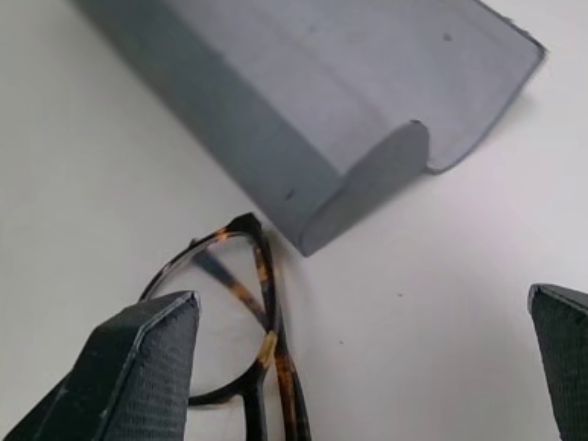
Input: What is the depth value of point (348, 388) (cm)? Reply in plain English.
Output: Point (348, 388) appears at a camera distance of 16.2 cm.
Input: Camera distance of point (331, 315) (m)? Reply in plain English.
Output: From where the picture was taken, point (331, 315) is about 0.176 m away.
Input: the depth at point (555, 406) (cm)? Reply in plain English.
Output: From where the picture was taken, point (555, 406) is about 9.0 cm away.
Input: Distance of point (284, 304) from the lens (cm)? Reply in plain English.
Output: Point (284, 304) lies at roughly 17.9 cm from the camera.
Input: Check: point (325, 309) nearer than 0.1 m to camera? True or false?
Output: false
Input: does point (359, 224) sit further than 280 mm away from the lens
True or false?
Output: false
